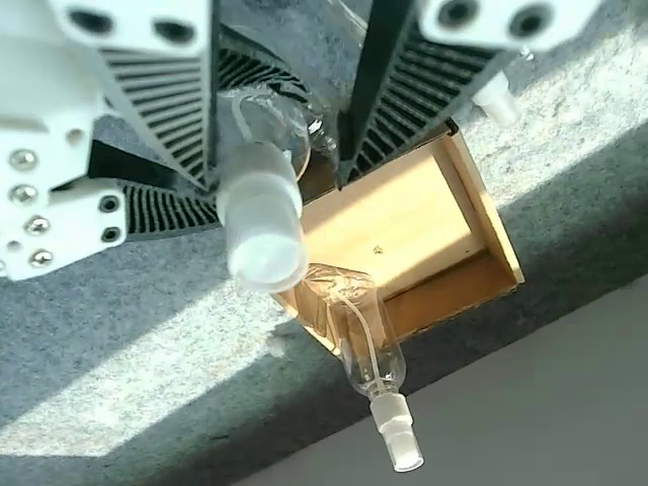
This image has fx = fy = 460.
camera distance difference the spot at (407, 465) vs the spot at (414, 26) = 18.8 cm
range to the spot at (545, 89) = 28.3 cm
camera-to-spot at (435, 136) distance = 24.8 cm
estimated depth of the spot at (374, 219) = 32.9 cm
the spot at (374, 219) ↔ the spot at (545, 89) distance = 13.5 cm
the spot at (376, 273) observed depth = 36.6 cm
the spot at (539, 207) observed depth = 34.4 cm
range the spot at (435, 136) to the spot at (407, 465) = 18.9 cm
